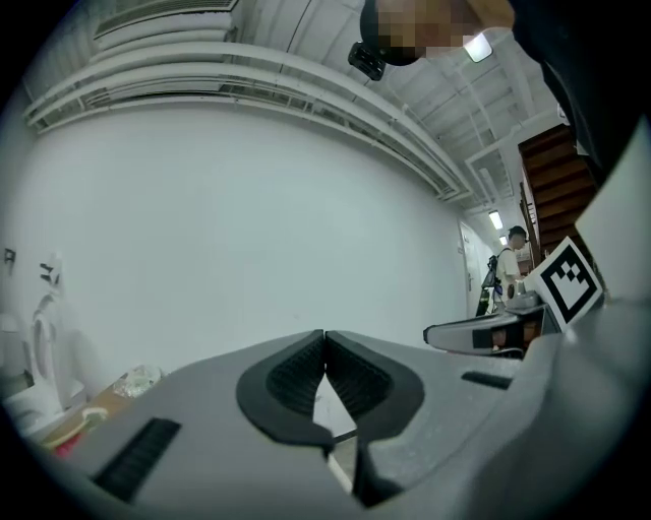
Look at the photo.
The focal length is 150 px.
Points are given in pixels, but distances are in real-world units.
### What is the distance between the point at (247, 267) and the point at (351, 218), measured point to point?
729 mm.

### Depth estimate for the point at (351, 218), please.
1037 mm.

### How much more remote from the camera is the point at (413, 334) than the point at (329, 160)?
164 mm.

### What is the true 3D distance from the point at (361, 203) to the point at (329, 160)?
403 mm.

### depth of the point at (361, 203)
1097 mm.

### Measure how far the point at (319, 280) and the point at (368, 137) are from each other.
1447 mm.

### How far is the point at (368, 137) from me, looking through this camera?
1246 mm.

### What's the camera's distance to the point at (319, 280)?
881 mm.

